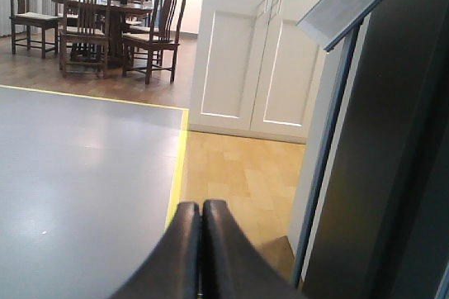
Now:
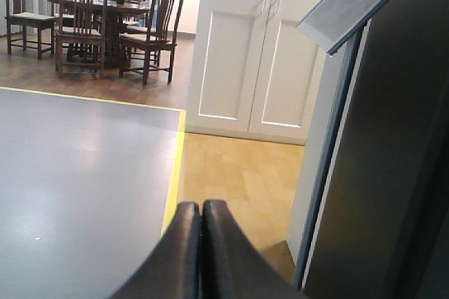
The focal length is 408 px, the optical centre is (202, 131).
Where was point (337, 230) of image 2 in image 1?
[335, 223]
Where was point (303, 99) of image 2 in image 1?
[304, 98]
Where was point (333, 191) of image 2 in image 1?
[332, 185]
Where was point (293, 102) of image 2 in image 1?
[294, 101]
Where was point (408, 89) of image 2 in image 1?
[403, 85]
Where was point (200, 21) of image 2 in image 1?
[203, 20]
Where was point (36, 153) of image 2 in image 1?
[42, 150]
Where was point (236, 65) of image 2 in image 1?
[238, 64]
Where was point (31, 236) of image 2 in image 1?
[38, 230]
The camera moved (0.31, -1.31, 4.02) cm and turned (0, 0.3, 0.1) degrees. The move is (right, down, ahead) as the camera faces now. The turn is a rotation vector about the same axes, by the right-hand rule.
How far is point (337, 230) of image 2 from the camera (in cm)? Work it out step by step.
In image 1: (335, 223)
Lens distortion: small
With the camera's turn undone = (335, 223) rotated by (0, -0.3, -0.1) degrees = (333, 223)
Disparity in y = 223 - 230 = -7 px, too small to triangulate
Depth by eye ≈ 120.6 cm
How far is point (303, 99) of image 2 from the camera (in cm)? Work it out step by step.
In image 1: (304, 98)
Lens distortion: small
With the camera's turn undone = (304, 98) rotated by (0, -0.3, -0.1) degrees = (302, 98)
Disparity in x = 302 - 303 = -1 px, too small to triangulate
Depth by eye ≈ 308.8 cm
